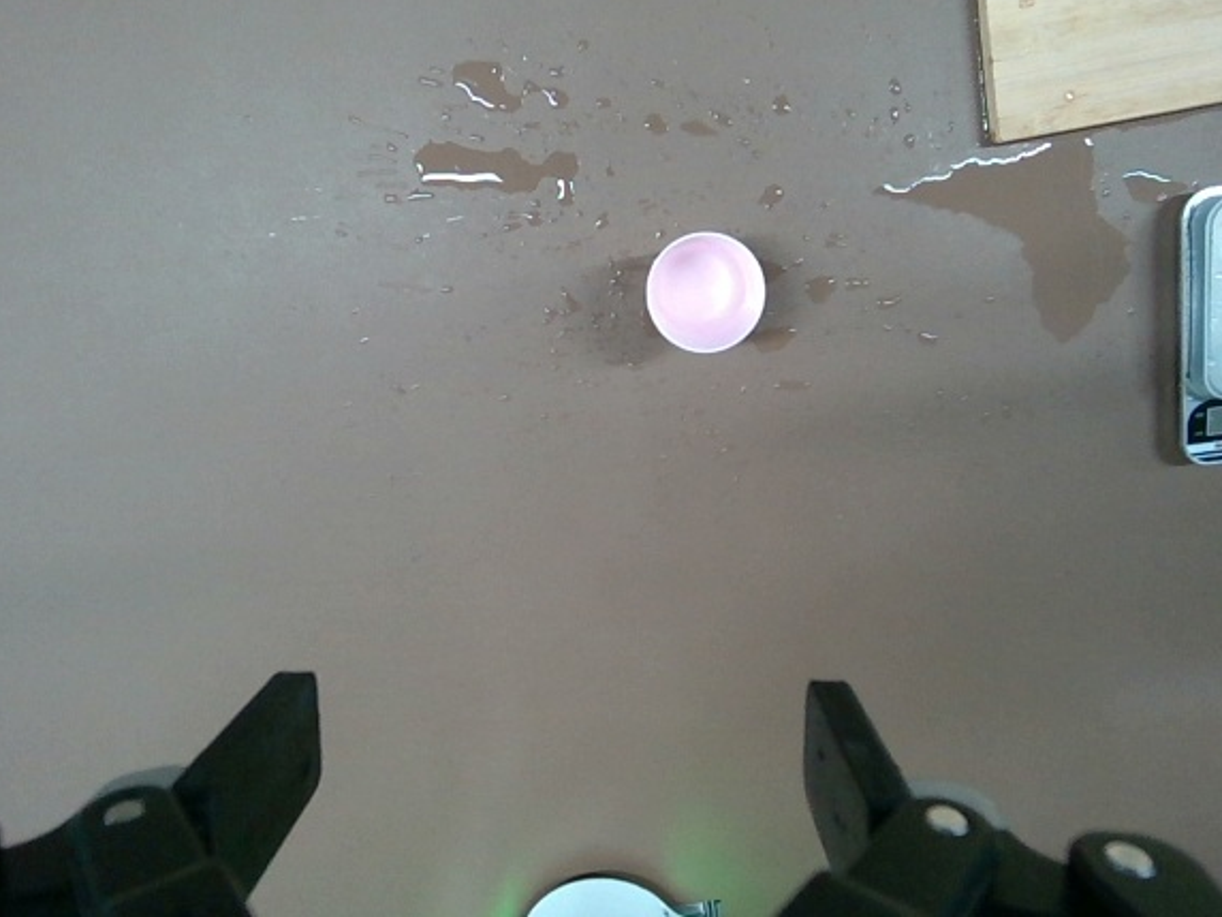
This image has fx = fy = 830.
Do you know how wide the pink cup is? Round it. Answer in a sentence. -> I'd say 0.08 m.
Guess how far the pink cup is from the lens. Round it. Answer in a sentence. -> It's roughly 0.58 m from the lens.
